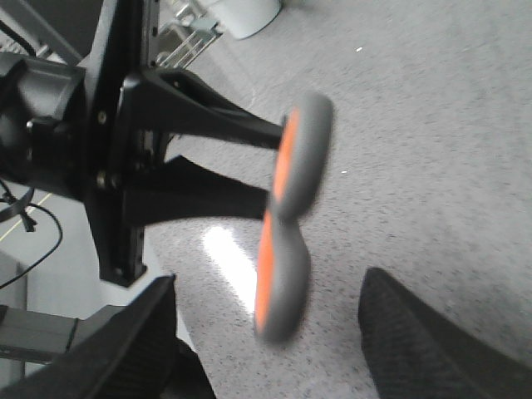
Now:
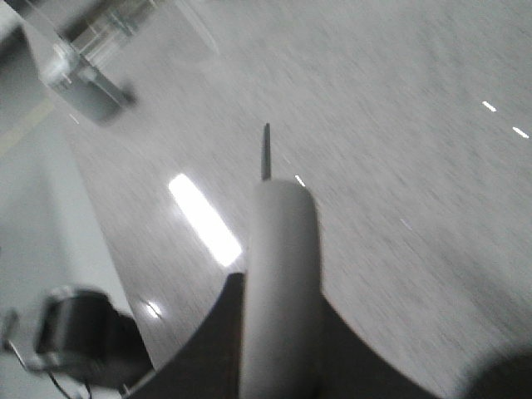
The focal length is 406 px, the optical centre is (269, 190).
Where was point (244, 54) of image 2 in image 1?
[293, 79]
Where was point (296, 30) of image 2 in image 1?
[344, 53]
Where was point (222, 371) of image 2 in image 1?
on the gripper
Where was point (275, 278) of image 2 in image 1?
moved
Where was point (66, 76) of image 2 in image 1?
hidden
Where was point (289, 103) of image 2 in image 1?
[342, 116]
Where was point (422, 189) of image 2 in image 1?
[499, 184]
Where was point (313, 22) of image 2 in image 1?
[362, 45]
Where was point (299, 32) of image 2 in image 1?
[348, 55]
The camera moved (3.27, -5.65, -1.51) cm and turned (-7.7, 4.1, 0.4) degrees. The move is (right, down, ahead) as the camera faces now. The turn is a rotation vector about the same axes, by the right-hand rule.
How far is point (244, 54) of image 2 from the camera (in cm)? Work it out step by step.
Same point in image 1: (293, 79)
Lens distortion: small
With the camera's turn undone = (293, 79) rotated by (7.7, -4.1, -0.4) degrees = (263, 18)
Disparity in y = 18 - 54 = -36 px
Pixels from centre = 18 - 190 = -172 px
Depth = (focal length * move down - pixels from centre * move ahead) / disparity = (406 * (-5.65) - (-172) * (-1.51)) / (-36) = (-2293.9 - 259.72) / (-36) = -2553.62 / (-36) = 70.9 cm
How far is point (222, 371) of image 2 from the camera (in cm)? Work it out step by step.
Same point in image 1: it moves with the camera, so can't triangulate
Depth by eye: about 6.8 cm
